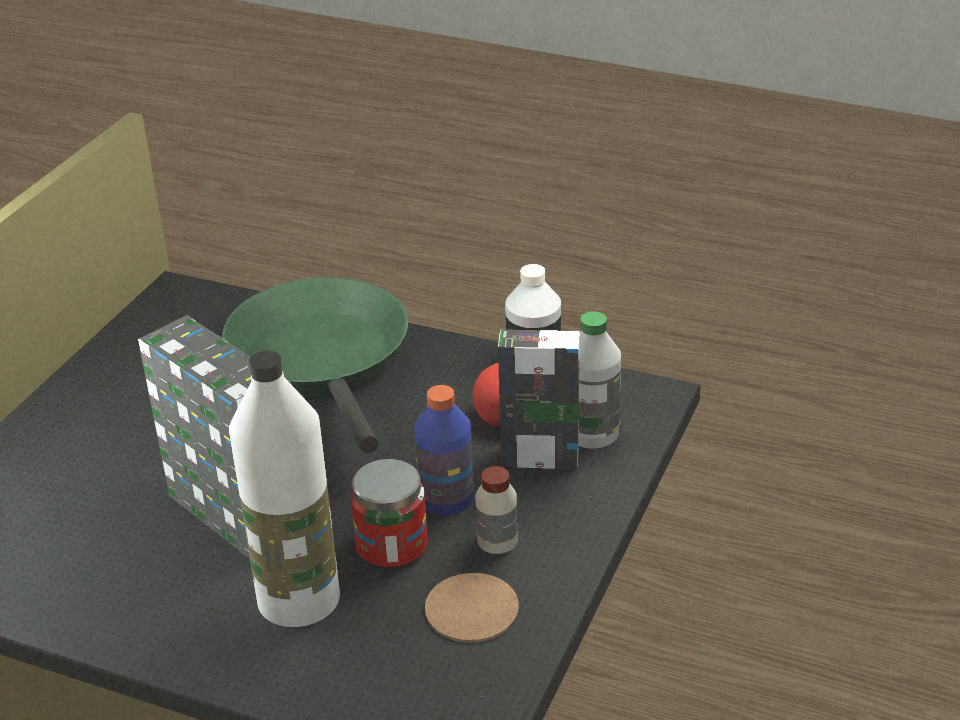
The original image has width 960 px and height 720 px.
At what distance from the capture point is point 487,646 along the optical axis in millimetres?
1533

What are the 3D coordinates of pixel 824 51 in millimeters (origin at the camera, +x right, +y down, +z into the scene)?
(1044, -935, 4546)

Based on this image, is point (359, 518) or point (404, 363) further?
point (404, 363)

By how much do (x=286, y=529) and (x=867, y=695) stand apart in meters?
1.546

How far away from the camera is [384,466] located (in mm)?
1623

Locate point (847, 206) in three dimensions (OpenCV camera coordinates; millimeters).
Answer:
(1002, -419, 4092)

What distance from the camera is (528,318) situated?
6.012 feet

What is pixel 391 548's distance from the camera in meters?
1.610

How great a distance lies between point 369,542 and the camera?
161.2cm

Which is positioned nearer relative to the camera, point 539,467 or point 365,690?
point 365,690

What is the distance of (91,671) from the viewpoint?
5.027ft

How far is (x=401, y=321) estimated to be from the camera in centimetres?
195.8

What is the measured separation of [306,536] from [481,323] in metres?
2.208

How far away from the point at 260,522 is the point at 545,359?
37.9 cm

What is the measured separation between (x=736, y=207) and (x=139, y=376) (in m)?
2.489

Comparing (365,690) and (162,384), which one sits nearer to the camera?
(365,690)

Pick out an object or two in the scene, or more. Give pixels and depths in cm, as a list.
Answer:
- jar (389, 513): 158.6 cm

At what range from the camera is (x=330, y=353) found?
1.960m
